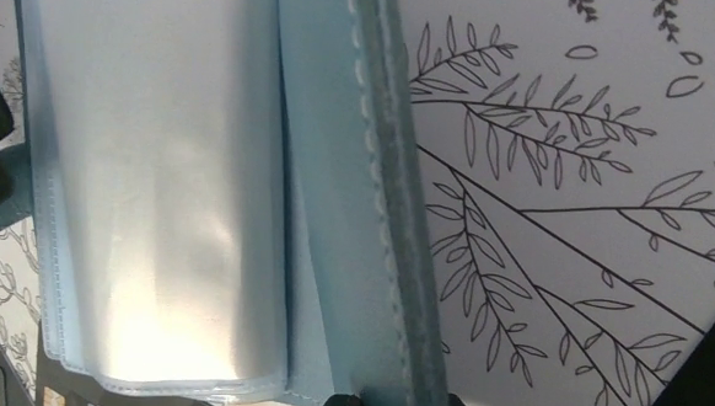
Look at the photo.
Where along the depth axis is the point at (149,273), counting from the camera? A rough figure will do. Say it as you would aloud. Answer: Eleven centimetres
Q: distance between the point at (188,95) and the point at (149,273)? A rough figure will do. Say it as you would aloud. Answer: Four centimetres
Work out how far the point at (403,176) is from the camera's viewpoint. A rough figure will do. Say it as you would aloud. Answer: Eight centimetres
